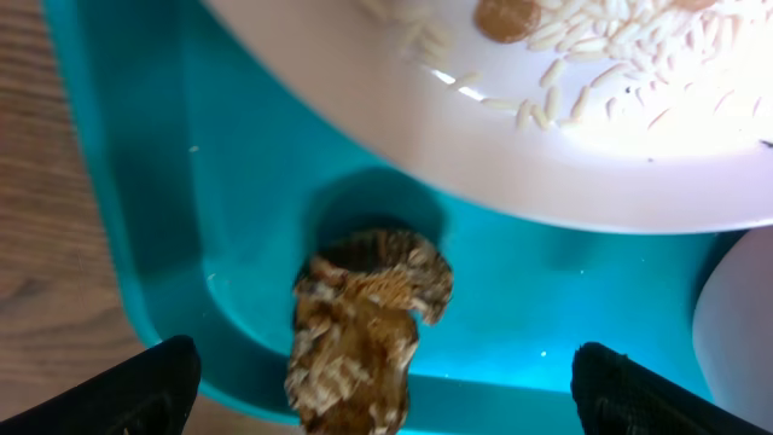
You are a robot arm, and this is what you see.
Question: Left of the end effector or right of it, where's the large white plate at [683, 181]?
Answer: It's right for the large white plate at [683, 181].

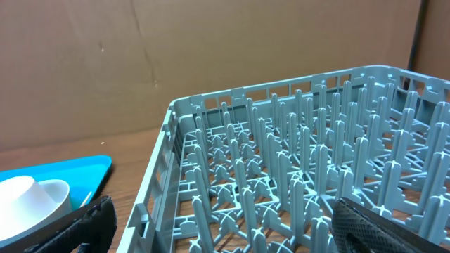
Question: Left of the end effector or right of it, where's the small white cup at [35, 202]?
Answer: It's left for the small white cup at [35, 202].

